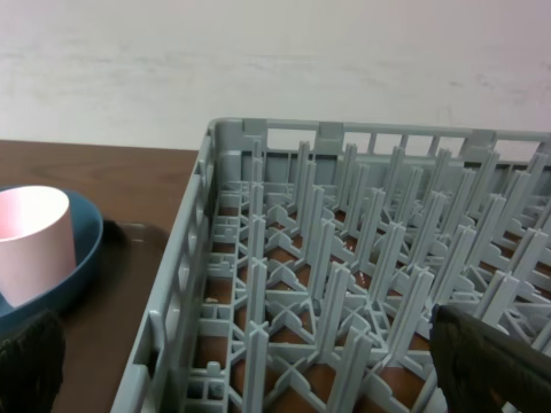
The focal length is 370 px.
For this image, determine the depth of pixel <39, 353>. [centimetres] 8.1 cm.
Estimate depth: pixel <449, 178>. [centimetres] 43.1 cm.
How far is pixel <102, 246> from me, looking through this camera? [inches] 14.7 in.
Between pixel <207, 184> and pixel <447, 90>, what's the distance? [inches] 15.7 in.
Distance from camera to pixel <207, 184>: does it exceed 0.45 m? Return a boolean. False
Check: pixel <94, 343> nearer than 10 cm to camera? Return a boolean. False
